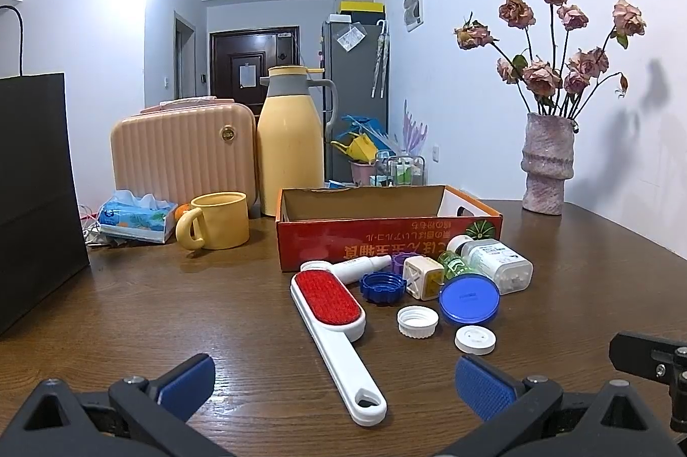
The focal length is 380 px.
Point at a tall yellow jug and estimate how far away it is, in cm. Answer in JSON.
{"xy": [288, 129], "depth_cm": 69.8}
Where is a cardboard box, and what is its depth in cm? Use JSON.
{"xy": [319, 225], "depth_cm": 48.4}
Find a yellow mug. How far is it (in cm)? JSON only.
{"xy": [215, 222], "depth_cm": 57.5}
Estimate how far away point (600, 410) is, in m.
0.069
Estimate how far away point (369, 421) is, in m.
0.252
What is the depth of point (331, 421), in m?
0.262
